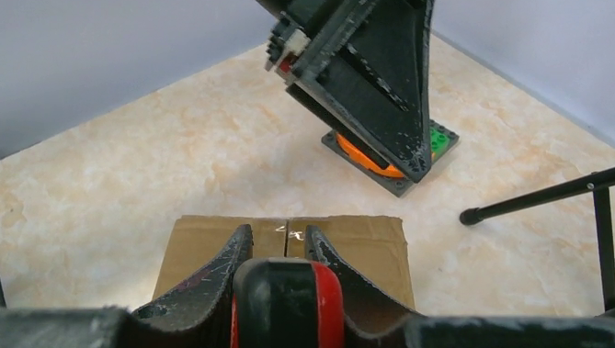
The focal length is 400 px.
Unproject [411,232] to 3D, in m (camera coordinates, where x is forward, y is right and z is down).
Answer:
(0.451, 0.116, 0.066)

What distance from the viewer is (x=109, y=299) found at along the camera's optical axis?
0.406 metres

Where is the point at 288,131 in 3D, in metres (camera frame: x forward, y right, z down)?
(0.548, -0.027, -0.058)

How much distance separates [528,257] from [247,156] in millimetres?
347

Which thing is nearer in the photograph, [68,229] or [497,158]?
[68,229]

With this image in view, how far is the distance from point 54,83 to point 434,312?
23.17 inches

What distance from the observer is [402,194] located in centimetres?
48.1

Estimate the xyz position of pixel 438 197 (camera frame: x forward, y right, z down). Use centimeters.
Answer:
(48.0, 15.5, 2.9)

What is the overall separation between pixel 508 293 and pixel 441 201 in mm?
121

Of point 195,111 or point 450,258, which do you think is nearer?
point 450,258

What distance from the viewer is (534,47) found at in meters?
0.582

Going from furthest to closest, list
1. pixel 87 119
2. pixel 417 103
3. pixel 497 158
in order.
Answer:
pixel 87 119 > pixel 497 158 > pixel 417 103

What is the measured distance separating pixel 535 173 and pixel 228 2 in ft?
1.709

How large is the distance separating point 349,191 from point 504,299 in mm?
199

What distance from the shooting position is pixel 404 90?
18.8cm

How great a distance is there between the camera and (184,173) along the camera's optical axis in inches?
19.92

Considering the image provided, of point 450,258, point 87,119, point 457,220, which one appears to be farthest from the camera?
point 87,119

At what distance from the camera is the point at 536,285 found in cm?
41.3

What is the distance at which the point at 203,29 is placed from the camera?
0.652 metres

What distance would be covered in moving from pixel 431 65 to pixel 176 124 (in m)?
0.399

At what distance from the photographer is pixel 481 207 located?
43.0 centimetres

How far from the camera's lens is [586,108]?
564 millimetres

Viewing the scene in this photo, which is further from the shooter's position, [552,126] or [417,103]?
[552,126]
